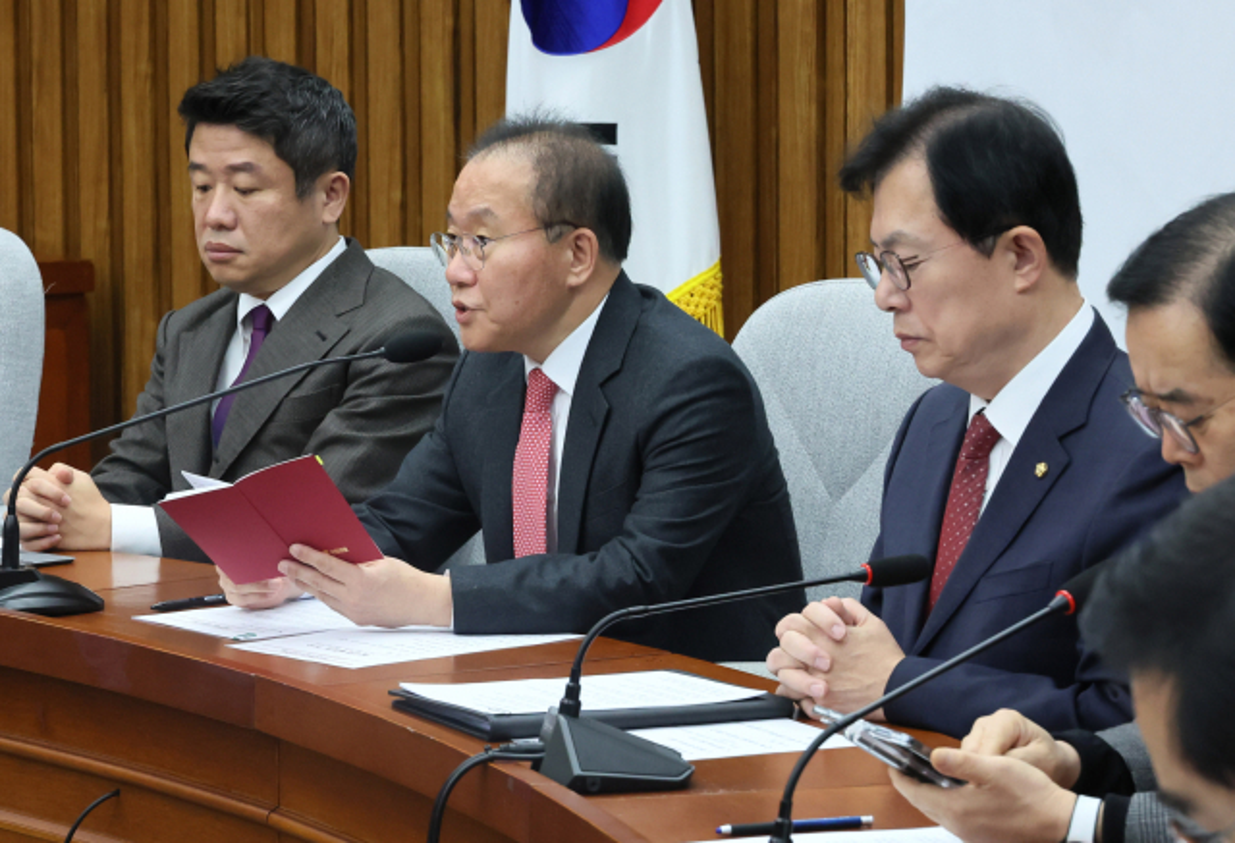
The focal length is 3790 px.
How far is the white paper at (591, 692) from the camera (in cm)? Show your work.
Edges: (399, 685), (762, 692)
Actual size parallel to the image plane ≈ 27.6 cm
Apparent size = √((762 − 399)² + (692 − 685)²) = 363 px
Distance from the camera = focal length × actual size ÷ apparent size = 3790 × 27.6 ÷ 363 = 288.2 cm
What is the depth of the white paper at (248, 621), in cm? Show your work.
Edges: (134, 617), (364, 627)
Actual size parallel to the image plane ≈ 19.1 cm
Apparent size = √((364 − 134)² + (627 − 617)²) = 230 px
Distance from the camera = focal length × actual size ÷ apparent size = 3790 × 19.1 ÷ 230 = 314.7 cm
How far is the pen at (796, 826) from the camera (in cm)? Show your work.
Edges: (715, 831), (872, 821)
Actual size parallel to the image plane ≈ 11.0 cm
Apparent size = √((872 − 715)² + (831 − 821)²) = 157 px
Distance from the camera = focal length × actual size ÷ apparent size = 3790 × 11.0 ÷ 157 = 265.5 cm
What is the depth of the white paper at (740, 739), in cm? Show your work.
Edges: (630, 732), (851, 746)
Actual size parallel to the image plane ≈ 16.5 cm
Apparent size = √((851 − 630)² + (746 − 732)²) = 221 px
Distance from the camera = focal length × actual size ÷ apparent size = 3790 × 16.5 ÷ 221 = 283.0 cm
